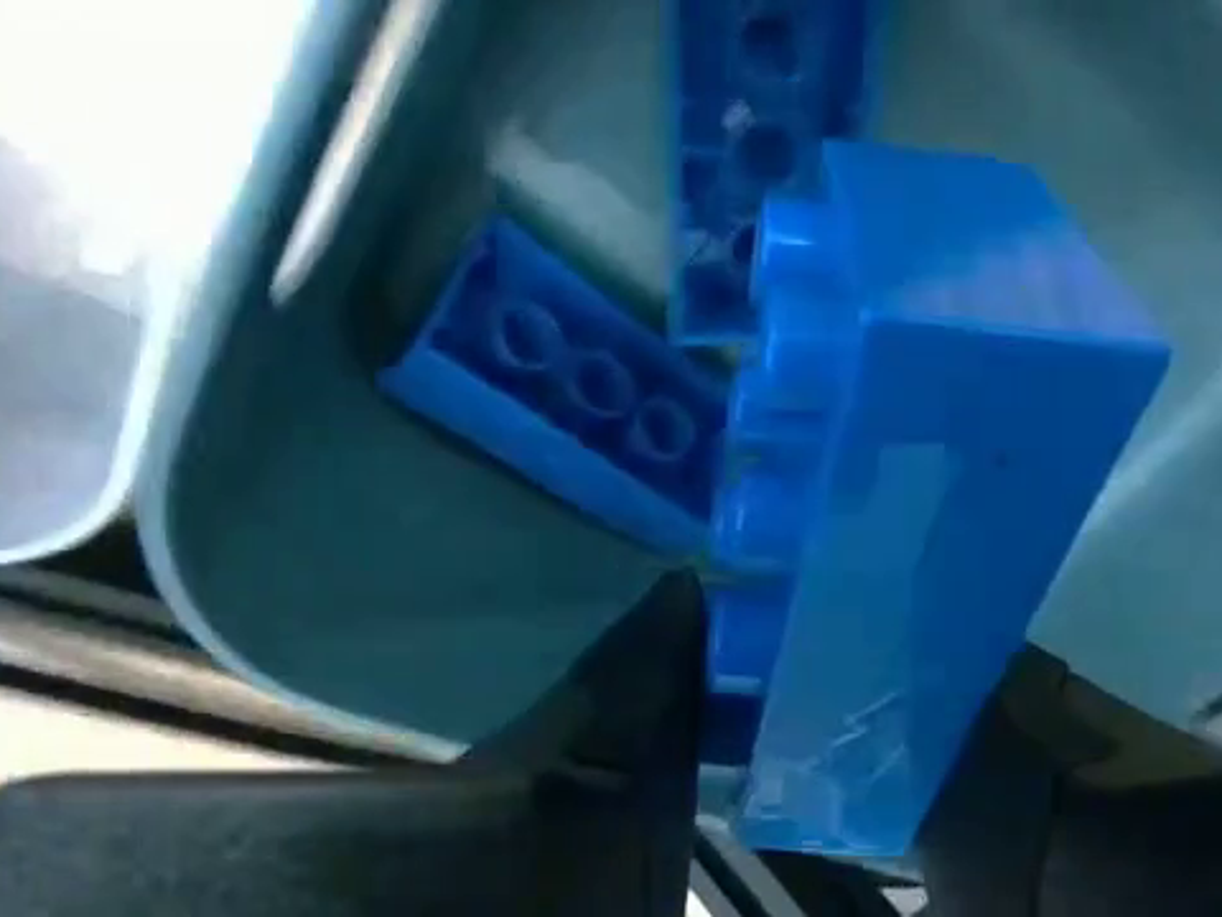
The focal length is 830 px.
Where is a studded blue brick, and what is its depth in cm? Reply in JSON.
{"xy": [945, 385], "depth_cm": 5.7}
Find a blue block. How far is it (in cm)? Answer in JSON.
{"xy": [533, 370], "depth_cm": 14.3}
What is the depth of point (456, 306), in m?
0.137
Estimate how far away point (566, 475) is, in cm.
15.5
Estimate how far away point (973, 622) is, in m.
0.069
